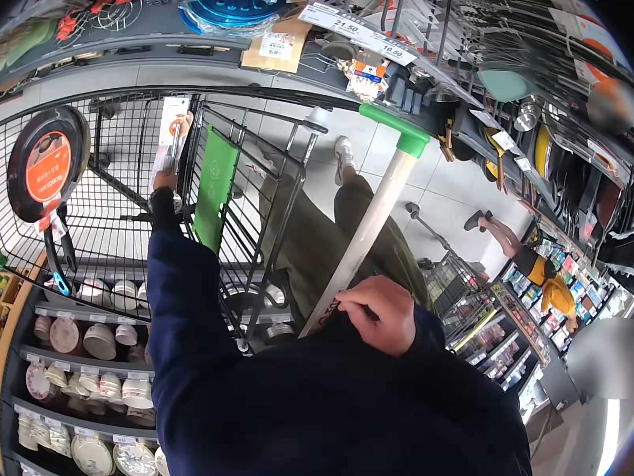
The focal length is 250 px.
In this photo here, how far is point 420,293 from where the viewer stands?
0.56 metres

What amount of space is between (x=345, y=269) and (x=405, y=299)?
9.6 cm

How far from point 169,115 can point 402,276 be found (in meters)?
0.74

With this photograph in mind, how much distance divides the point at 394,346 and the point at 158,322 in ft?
0.97

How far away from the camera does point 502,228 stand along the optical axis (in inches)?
88.94

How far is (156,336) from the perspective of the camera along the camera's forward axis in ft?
0.79

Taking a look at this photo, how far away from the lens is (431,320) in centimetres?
47.9

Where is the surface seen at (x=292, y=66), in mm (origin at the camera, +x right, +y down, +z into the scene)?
(-82, -644, 753)

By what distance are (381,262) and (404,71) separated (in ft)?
3.11

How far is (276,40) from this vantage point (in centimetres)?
66.6

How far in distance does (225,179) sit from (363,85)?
31.84 inches

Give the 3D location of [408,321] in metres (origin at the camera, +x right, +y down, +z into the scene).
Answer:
(0.104, 0.092, 0.252)

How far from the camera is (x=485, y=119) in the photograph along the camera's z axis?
0.40 meters

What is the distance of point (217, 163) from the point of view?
0.44m

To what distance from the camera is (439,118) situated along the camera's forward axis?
44.80 inches

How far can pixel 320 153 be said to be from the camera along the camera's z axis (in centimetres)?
124.4

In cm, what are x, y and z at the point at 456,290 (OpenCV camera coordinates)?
(91.8, 33.4, 139.0)
